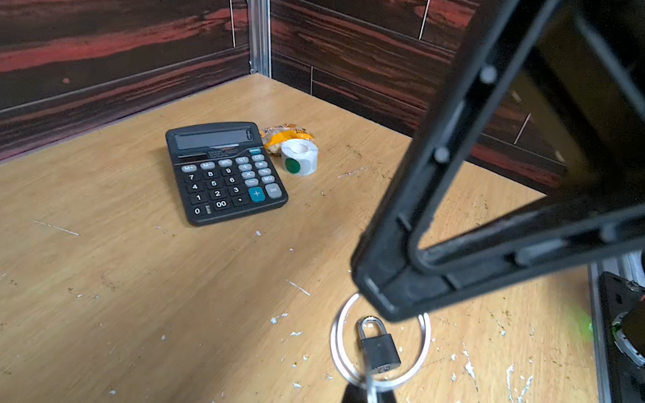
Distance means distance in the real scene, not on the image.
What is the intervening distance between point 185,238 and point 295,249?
12.2 centimetres

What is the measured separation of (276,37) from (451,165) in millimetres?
768

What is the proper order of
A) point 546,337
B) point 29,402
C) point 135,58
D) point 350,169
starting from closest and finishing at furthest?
point 29,402, point 546,337, point 350,169, point 135,58

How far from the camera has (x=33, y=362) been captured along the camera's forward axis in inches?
10.74

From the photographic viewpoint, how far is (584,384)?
271 mm

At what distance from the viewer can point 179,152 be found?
44.1 centimetres

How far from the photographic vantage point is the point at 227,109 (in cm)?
60.4

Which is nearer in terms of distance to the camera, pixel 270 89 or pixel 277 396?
pixel 277 396

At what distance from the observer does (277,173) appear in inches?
17.66

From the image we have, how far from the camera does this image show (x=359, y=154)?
541mm

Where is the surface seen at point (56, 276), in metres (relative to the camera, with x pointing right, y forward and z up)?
(-0.245, 0.331, -0.067)

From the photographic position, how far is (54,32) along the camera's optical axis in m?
0.468

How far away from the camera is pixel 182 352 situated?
28.2 cm

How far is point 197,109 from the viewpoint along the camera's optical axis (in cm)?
59.1

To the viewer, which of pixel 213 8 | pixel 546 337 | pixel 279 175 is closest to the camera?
pixel 546 337

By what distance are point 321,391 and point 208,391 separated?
0.089 metres

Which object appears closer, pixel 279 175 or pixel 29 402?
pixel 29 402

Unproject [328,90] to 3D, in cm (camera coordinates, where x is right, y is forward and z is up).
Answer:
(2.1, 72.6, 23.0)

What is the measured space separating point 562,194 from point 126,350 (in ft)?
1.067

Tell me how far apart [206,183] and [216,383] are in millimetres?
225

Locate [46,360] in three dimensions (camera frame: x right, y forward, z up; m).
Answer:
(-0.212, 0.274, -0.117)

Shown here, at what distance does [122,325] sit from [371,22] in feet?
1.903

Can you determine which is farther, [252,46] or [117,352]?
[252,46]
